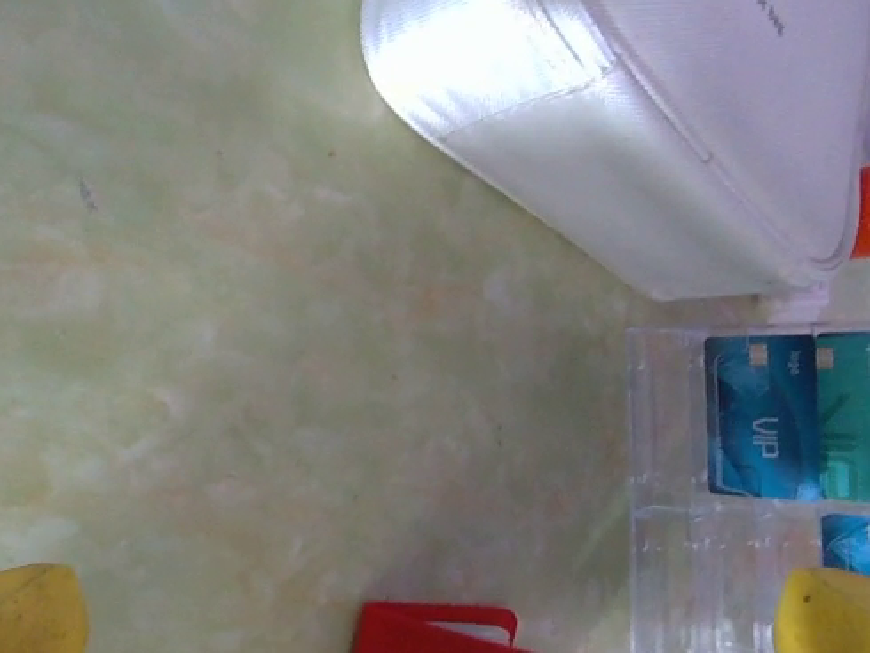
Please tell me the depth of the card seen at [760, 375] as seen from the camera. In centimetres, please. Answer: ~36.7 centimetres
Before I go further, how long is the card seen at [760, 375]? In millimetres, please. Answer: ~84 millimetres
